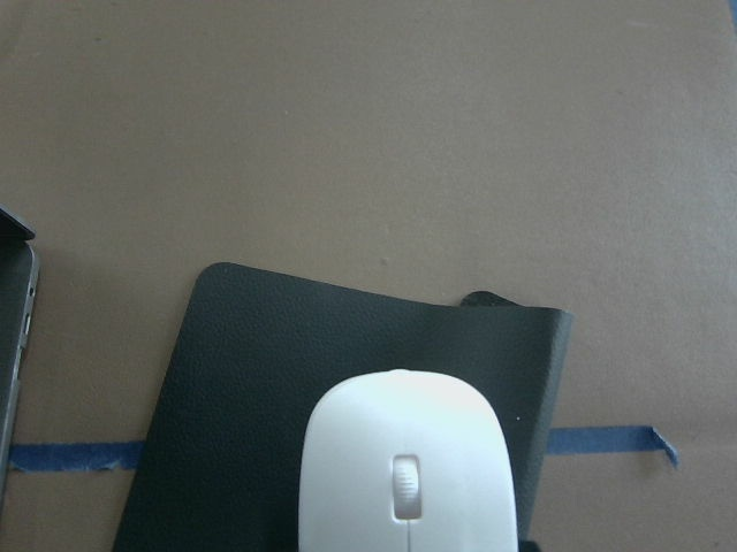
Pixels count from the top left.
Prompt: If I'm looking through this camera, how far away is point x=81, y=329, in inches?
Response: 8.2 in

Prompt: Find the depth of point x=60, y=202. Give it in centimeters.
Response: 22.4 cm

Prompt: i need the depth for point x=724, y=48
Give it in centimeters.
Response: 27.6 cm

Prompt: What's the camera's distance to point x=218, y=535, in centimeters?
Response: 19.0 cm

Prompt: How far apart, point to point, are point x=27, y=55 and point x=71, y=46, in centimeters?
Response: 2.0 cm

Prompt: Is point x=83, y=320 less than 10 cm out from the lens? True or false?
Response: False

